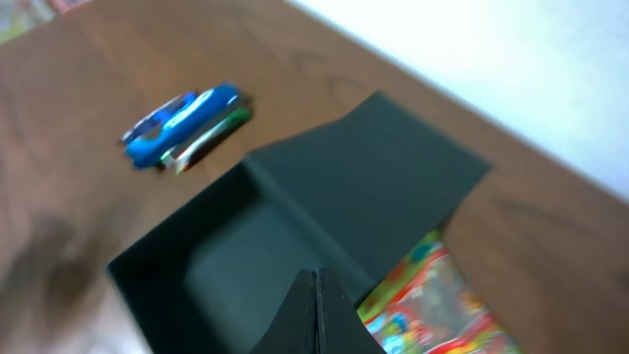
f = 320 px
Q: Please verify whether the lens is less than 57 inches from the surface at column 200, row 33.
A: yes
Q: Guess how far the surface at column 410, row 122 is from the lens. [inches] No need to be exact.
A: 18 inches
Q: From the camera's point of view, is the surface at column 442, row 102 or the surface at column 279, row 217 farther away?
A: the surface at column 442, row 102
